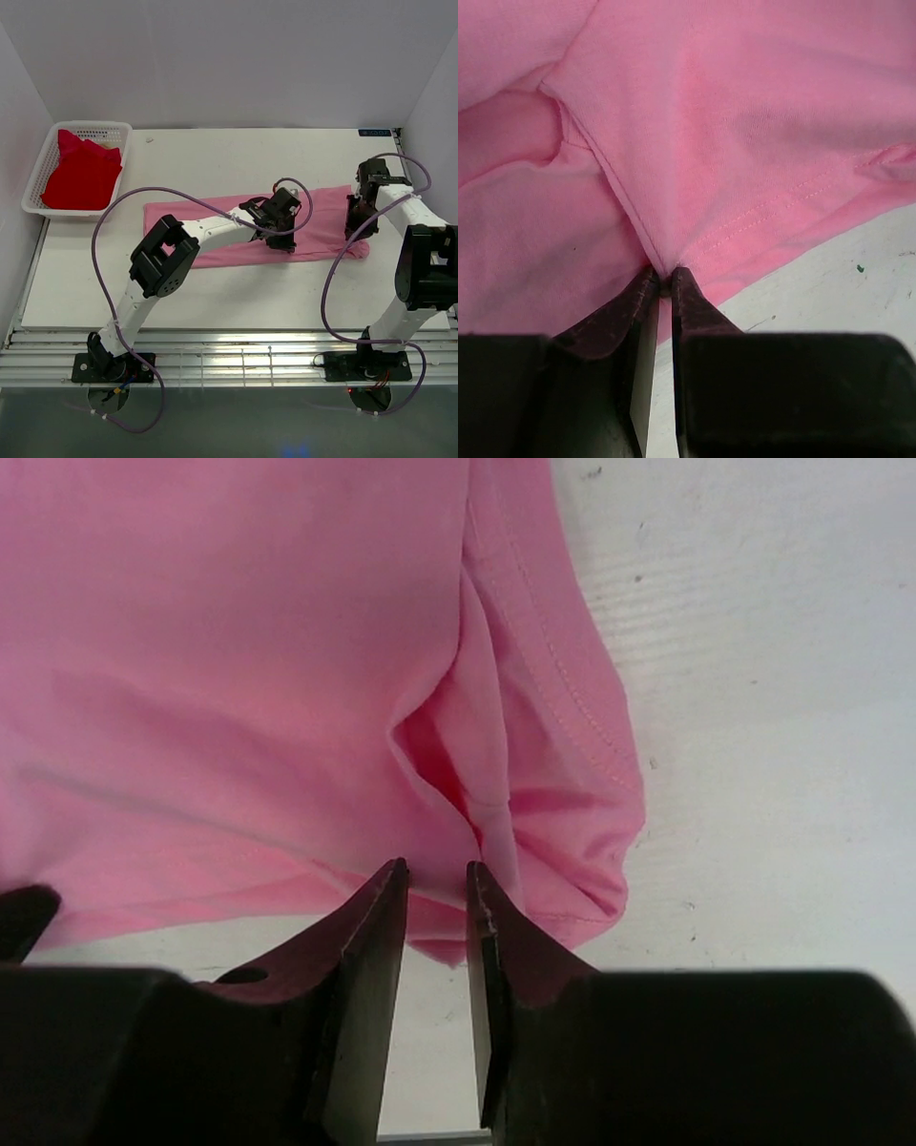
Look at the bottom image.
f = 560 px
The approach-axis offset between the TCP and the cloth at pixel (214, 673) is 47 millimetres.
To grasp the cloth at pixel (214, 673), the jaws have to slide left.
